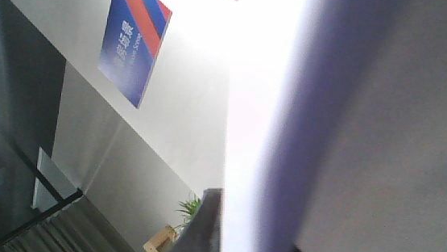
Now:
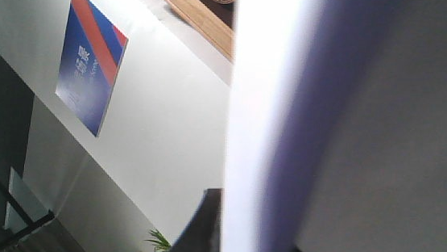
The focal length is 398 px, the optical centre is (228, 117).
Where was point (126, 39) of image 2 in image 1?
[170, 13]
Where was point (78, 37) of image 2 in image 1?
[122, 12]
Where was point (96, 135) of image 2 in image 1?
[137, 106]
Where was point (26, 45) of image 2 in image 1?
[69, 23]
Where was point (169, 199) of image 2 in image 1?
[208, 164]
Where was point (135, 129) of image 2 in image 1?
[176, 99]
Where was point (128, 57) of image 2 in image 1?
[171, 30]
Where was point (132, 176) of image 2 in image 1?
[172, 144]
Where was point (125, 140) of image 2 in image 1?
[165, 110]
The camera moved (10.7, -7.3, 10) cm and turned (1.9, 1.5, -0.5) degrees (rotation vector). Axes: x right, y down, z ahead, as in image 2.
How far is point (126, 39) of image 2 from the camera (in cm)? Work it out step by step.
Same point in image 1: (170, 13)
Lens distortion: small
Corrected for the turn = (170, 13) rotated by (-1.9, -1.5, 0.5) degrees = (161, 26)
Disparity in x = 161 − 126 = 35 px
Pixels from centre = 161 − 228 = -67 px
Depth = (focal length × move right − pixels from centre × move ahead) / disparity = (398 × 10.7 − (-67) × 10) / 35 = (4258.6 − (-670)) / 35 = 4928.6 / 35 = 140.8 cm
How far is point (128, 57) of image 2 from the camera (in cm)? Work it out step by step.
Same point in image 1: (171, 30)
Lens distortion: small
Corrected for the turn = (171, 30) rotated by (-1.9, -1.5, 0.5) degrees = (161, 43)
Disparity in x = 161 − 128 = 33 px
Pixels from centre = 161 − 228 = -67 px
Depth = (focal length × move right − pixels from centre × move ahead) / disparity = (398 × 10.7 − (-67) × 10) / 33 = (4258.6 − (-670)) / 33 = 4928.6 / 33 = 149.4 cm
